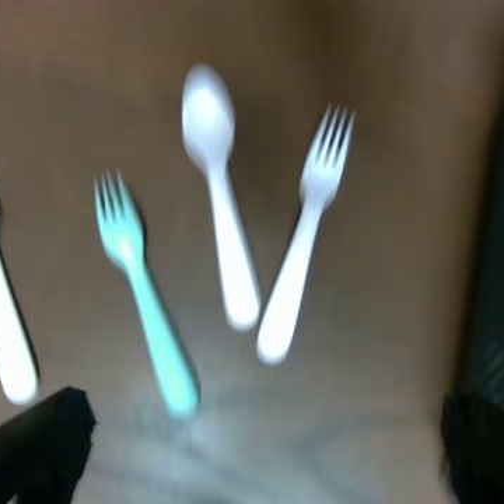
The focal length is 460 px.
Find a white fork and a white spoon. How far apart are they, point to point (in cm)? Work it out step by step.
White fork: at (325, 160), depth ~ 30.4 cm
White spoon: at (207, 109), depth ~ 30.0 cm
Difference in the image plane ~ 8.5 cm
Depth difference = 30.4 - 30.0 = 0.4 cm
Distance = sqrt(difference in the image plane**2 + depth difference**2) = sqrt(8.5**2 + 0.4**2) = 8.5 cm
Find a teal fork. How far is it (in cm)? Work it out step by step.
Pixel: (116, 212)
Opposite edges: (102, 176), (184, 416)
Span in pixels = sqrt((184 - 102)**2 + (416 - 176)**2) = 254 px
Physical span ~ 16.8 cm
Distance = focal length * physical span / span in pixels = 460 * 16.8 / 254 = 30.4 cm
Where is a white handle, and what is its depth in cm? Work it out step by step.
Pixel: (282, 310)
Opposite edges: (269, 363), (306, 204)
Span in pixels = sqrt((306 - 269)**2 + (363 - 204)**2) = 163 px
Physical span ~ 10.9 cm
Distance = focal length * physical span / span in pixels = 460 * 10.9 / 163 = 30.8 cm
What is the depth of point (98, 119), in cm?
30.3
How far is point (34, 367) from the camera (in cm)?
29.8
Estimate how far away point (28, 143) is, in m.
0.302
